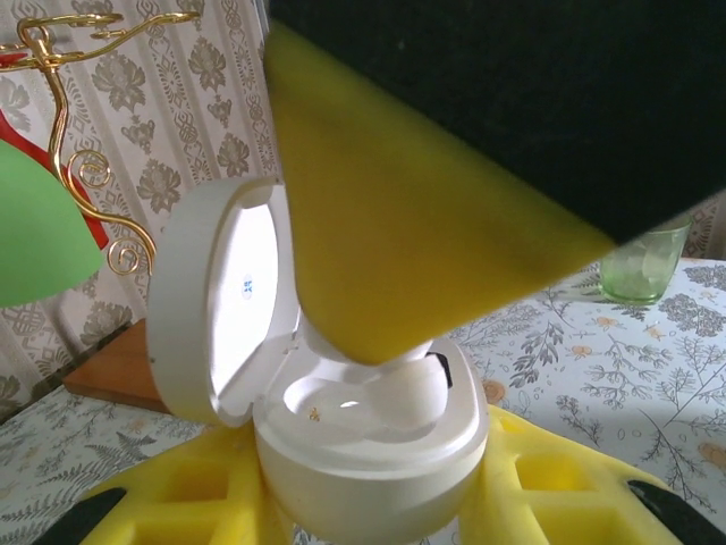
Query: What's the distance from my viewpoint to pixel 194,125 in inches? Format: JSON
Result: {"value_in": 24.9}
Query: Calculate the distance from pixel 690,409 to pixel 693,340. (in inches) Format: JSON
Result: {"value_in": 3.7}
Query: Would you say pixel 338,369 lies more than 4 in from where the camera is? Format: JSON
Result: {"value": false}
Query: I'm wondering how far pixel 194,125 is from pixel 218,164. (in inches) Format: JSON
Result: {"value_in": 2.6}
